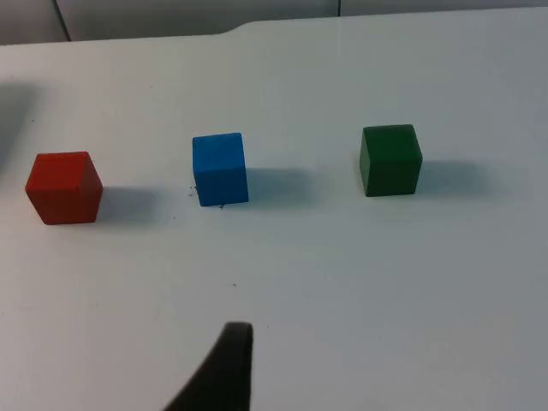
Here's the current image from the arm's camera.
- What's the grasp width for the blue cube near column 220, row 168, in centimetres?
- My estimate is 4.8 centimetres.
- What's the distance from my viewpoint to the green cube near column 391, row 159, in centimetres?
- It's about 48.3 centimetres away.
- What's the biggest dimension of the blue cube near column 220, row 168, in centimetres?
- Looks like 6.9 centimetres.
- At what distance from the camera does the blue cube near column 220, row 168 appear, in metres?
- It's roughly 0.485 metres from the lens.
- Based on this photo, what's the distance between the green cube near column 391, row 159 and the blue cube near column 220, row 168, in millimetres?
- The distance is about 159 millimetres.
